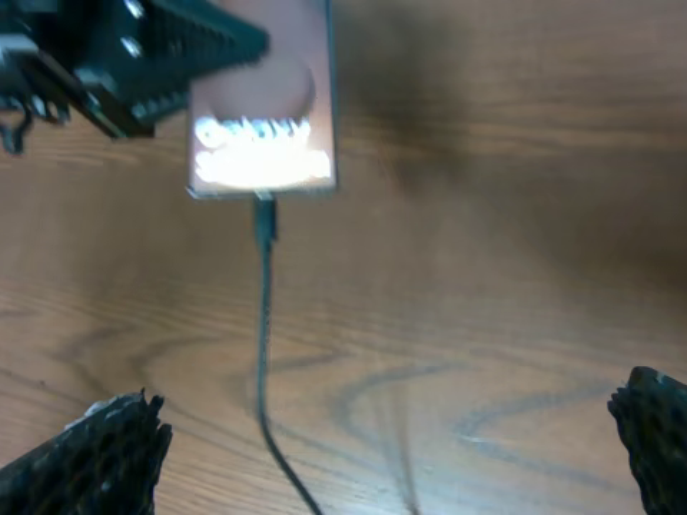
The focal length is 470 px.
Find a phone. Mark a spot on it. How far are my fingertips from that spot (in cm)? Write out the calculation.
Where the fingertips would meet: pixel (372, 425), depth ≈ 9.5 cm
Phone: pixel (261, 126), depth ≈ 23.8 cm
Ahead = object depth − fingertip depth = 23.8 − 9.5 = 14.3 cm
Right of the fingertips ≈ -5.7 cm
Down from the fingertips ≈ -10.1 cm
Distance = √(ahead² + right² + down²) = √(14.3² + (-5.7)² + (-10.1)²) = 18.4 cm
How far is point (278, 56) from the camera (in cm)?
24.5
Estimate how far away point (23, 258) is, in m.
0.530
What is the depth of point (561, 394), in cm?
32.1
